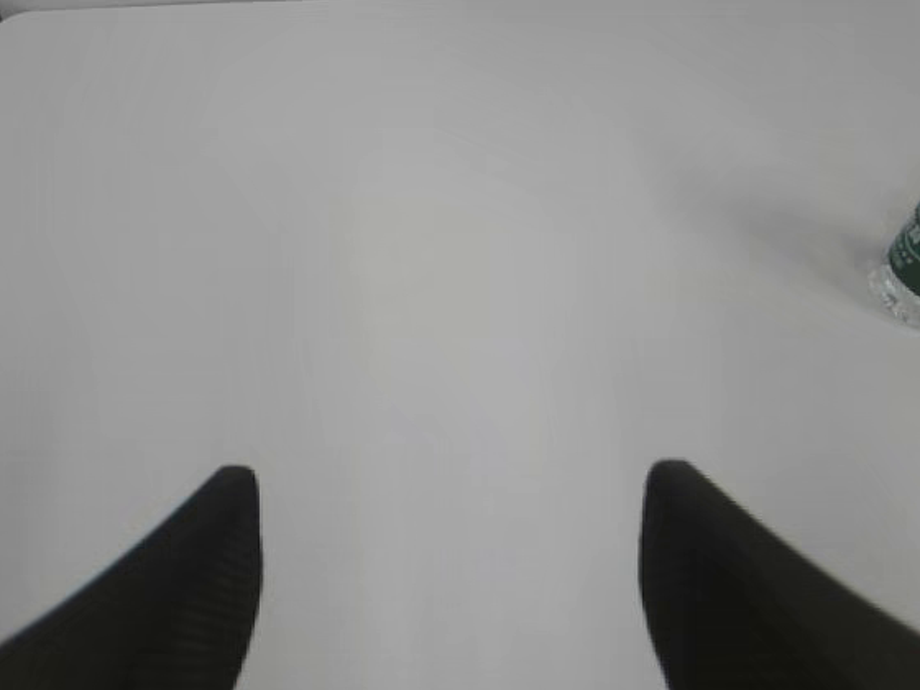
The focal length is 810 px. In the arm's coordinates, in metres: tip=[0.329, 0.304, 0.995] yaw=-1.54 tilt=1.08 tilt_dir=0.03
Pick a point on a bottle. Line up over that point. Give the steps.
Bottle: at (917, 275)
Spot straight below the gripper: below the image
Gap right in the image ≈ 0.261 m
Gap up in the image ≈ 0.247 m
Image right, in the arm's axes = (cos(yaw), sin(yaw)) = (cos(-1.54), sin(-1.54)) = (0.031, -1.000)
Image up, in the arm's axes = (-sin(yaw), cos(yaw)) = (1.000, 0.031)
Move = gap right · image right + gap up · image up = 0.261 · (0.031, -1.000) + 0.247 · (1.000, 0.031) = (0.255, -0.253) m
Goal = tip + move = (0.329, 0.304) + (0.255, -0.253) = (0.584, 0.051) m
Distance to move = √(0.255² + (-0.253)²) = 0.359 m
Already lined up (within 0.02 m)? 0.359 ≥ 0.02, so no
